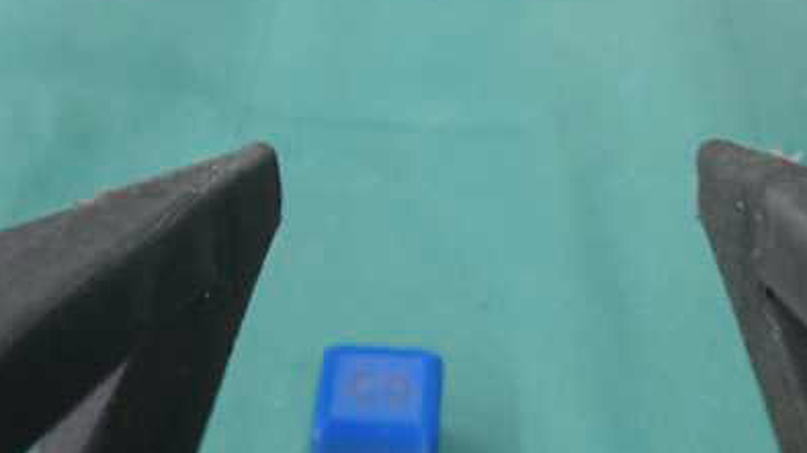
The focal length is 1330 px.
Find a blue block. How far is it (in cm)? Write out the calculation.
Position in the image: (377, 398)
Opposite edges: (314, 425), (439, 432)
Size in the image = √((439 − 314)² + (432 − 425)²) = 125 px
Actual size ≈ 3.8 cm
Distance from the camera = focal length × actual size ÷ size in the image = 1330 × 3.8 ÷ 125 = 40.4 cm
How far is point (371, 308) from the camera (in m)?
0.50
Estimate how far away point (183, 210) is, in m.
0.12
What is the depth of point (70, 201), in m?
0.53
